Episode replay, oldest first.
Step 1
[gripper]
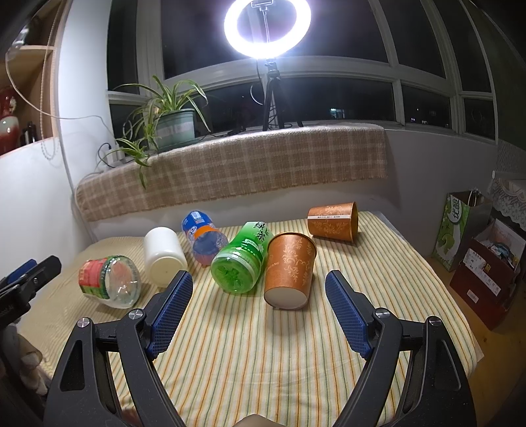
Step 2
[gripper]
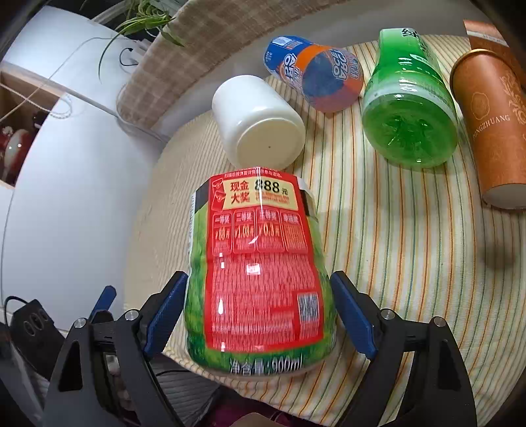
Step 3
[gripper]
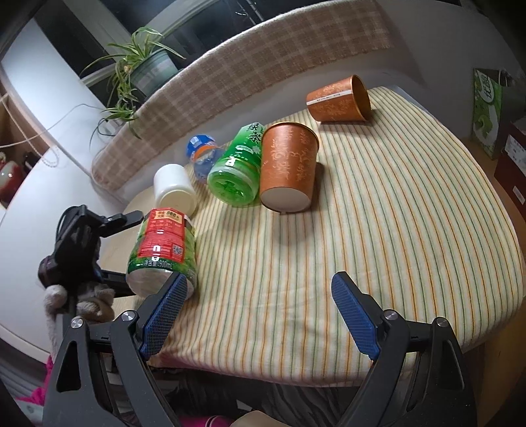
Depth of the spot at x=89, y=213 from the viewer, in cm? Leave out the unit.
14.5

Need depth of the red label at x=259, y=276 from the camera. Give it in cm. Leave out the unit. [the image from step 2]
7.8

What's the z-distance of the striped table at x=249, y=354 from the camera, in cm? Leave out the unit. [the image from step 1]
18.5

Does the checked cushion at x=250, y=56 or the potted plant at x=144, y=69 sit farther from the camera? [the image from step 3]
potted plant

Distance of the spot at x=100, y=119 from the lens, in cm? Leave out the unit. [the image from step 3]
57.8

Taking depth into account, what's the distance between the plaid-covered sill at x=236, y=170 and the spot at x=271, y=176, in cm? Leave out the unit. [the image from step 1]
7.7

